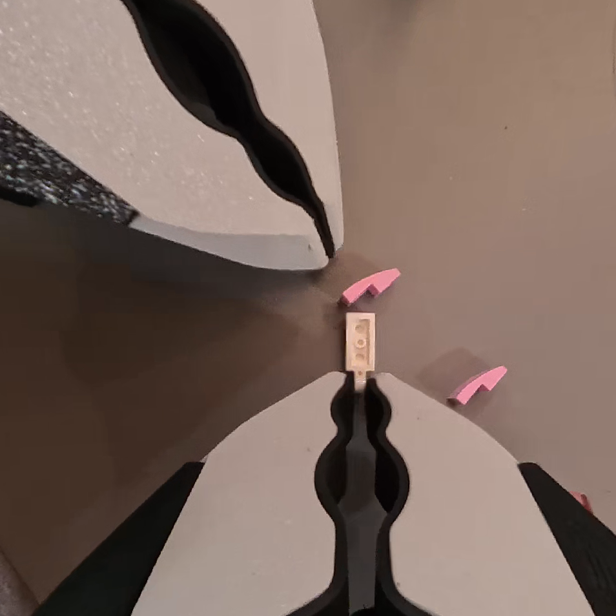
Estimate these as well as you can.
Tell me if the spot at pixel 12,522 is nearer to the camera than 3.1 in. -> nope
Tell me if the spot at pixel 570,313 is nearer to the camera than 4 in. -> nope
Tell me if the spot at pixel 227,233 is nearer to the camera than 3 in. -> nope
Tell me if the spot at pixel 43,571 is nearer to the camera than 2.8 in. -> nope
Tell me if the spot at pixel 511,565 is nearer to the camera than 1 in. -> nope
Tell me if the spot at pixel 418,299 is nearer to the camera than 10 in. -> yep
